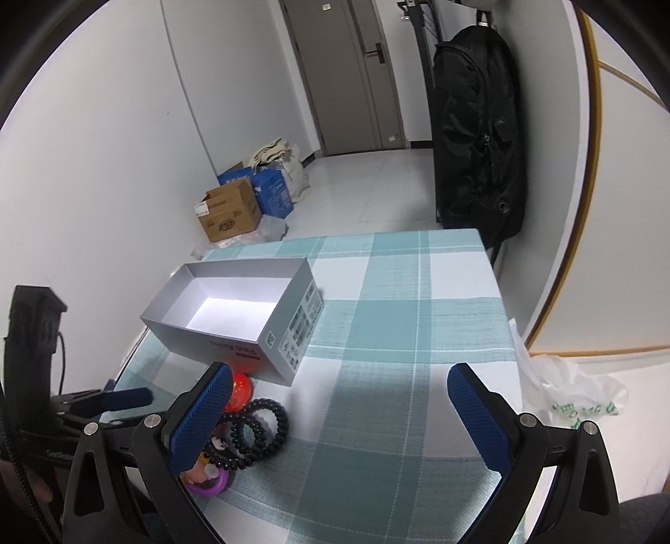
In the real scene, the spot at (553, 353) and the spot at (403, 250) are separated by 17.4 inches, point to point.
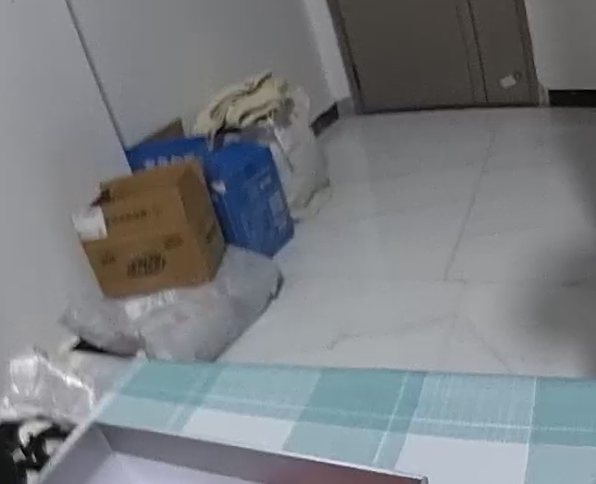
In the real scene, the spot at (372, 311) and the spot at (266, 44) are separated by 50.5 inches, point to point.
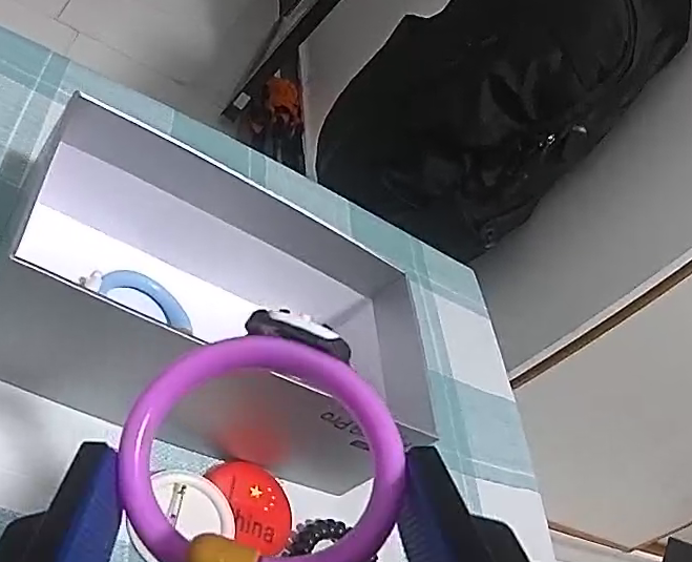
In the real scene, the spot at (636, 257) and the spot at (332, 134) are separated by 15.0 inches, point to point.
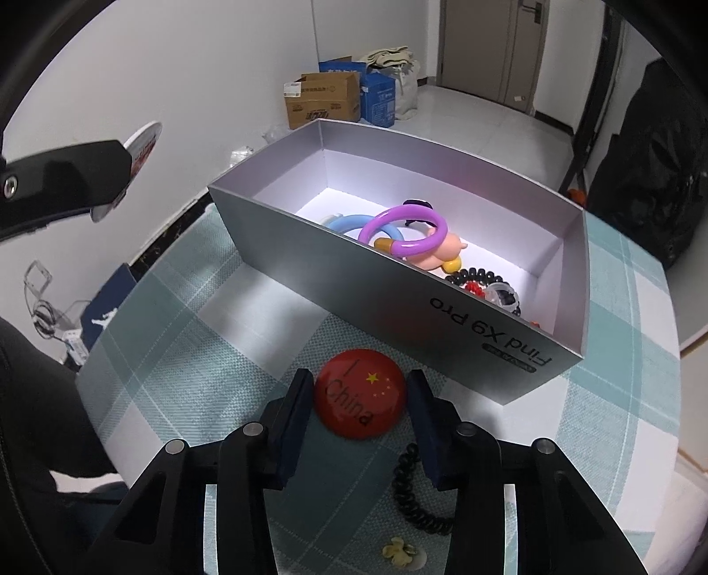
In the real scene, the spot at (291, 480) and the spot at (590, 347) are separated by 7.3 inches, point to point.
